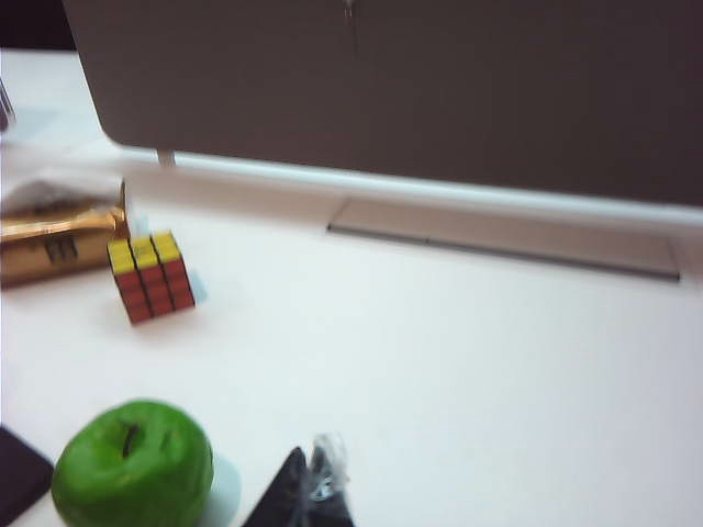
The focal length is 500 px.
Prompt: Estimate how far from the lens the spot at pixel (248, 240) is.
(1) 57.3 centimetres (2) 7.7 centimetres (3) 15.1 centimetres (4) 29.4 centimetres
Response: 1

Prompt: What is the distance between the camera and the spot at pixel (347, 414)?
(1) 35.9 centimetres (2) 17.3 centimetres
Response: 1

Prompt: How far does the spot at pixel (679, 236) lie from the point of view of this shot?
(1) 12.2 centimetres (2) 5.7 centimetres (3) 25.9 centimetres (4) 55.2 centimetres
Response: 4

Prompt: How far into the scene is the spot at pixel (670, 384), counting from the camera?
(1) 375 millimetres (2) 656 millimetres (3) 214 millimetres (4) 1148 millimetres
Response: 1

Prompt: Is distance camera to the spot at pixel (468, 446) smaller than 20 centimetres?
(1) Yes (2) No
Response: 2

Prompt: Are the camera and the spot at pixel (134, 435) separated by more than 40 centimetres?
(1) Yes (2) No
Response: 2

